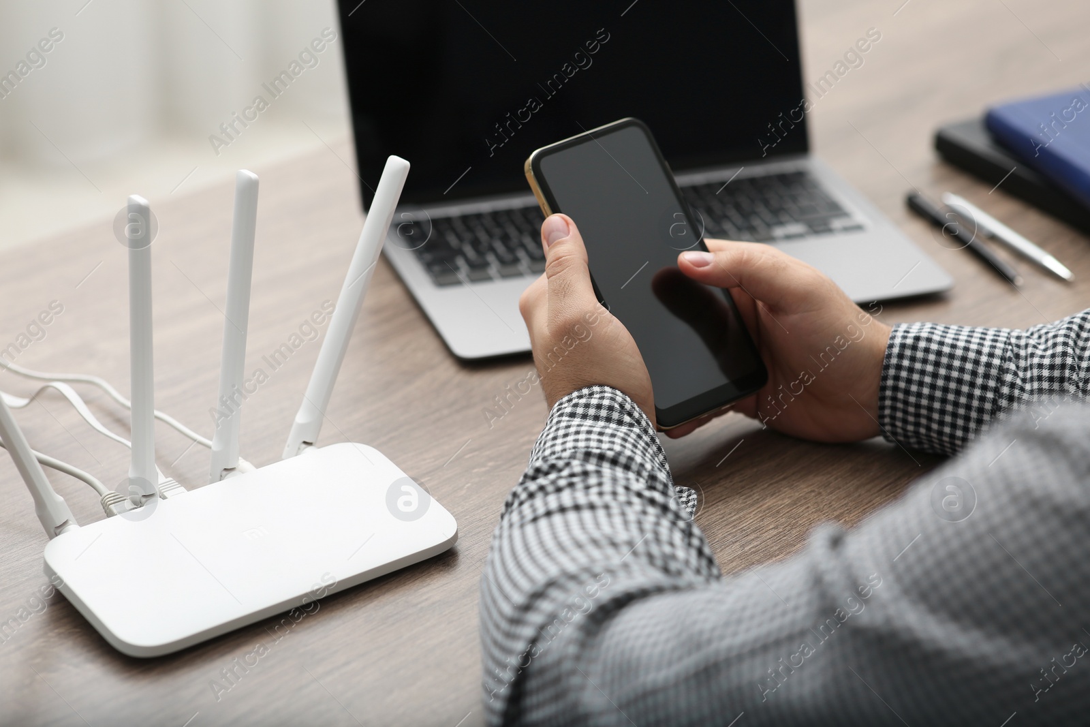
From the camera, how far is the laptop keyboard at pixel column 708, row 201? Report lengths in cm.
93.8 cm.
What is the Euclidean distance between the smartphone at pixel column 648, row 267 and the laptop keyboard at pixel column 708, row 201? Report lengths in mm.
188 mm.
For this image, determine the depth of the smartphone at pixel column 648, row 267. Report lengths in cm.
76.5 cm.
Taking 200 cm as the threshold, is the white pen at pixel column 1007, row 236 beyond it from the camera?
No.
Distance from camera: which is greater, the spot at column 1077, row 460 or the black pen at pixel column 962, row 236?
The black pen at pixel column 962, row 236.
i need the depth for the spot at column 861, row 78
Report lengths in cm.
115.6 cm.
